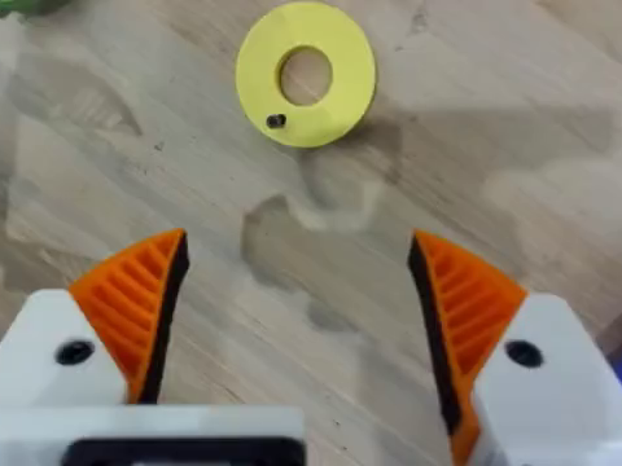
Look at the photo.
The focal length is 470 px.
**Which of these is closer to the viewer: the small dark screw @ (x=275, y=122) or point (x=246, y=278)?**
The small dark screw @ (x=275, y=122)

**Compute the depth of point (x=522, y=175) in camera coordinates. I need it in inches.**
12.1 in

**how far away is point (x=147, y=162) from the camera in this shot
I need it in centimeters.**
33.3 cm

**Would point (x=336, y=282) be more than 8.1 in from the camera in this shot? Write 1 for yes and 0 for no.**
1

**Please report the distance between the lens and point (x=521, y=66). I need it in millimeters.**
295 mm

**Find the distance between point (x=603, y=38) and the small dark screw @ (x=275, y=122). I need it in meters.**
0.200 m

